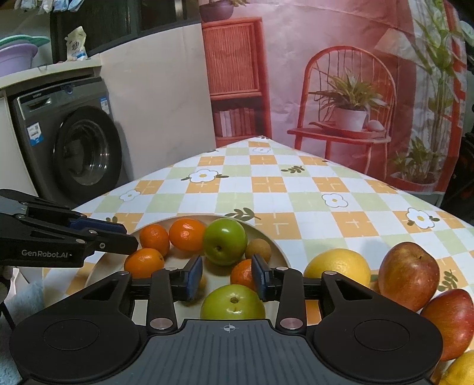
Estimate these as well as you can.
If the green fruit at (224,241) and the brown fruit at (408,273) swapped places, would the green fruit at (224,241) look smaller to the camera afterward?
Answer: No.
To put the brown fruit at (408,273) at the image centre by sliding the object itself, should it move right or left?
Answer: Left.
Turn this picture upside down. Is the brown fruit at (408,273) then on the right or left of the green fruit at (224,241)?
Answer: Left.
